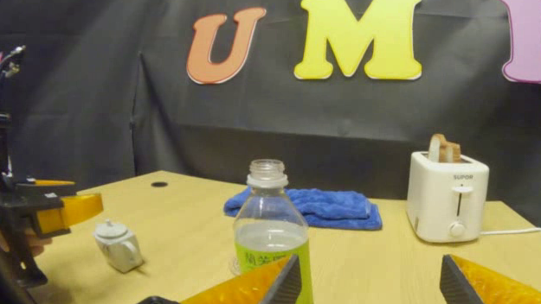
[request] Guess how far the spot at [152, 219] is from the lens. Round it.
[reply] Somewhere near 22 inches.
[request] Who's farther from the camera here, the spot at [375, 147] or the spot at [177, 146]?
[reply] The spot at [177, 146] is the farther one.
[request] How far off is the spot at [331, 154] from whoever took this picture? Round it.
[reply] 30 inches, roughly.
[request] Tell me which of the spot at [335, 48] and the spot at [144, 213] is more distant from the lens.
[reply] The spot at [335, 48], it's more distant.
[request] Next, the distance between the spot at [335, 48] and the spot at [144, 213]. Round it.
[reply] About 27 inches, straight-line.
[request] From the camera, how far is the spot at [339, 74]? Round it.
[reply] Maybe 29 inches.
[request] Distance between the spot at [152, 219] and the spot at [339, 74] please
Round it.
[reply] roughly 25 inches
